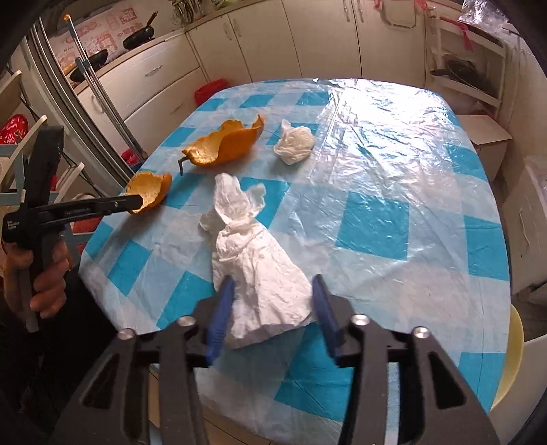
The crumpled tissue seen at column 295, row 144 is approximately 3.8 centimetres in width.
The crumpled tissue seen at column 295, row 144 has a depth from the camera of 20.9 centimetres.
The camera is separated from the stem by 23.8 centimetres.
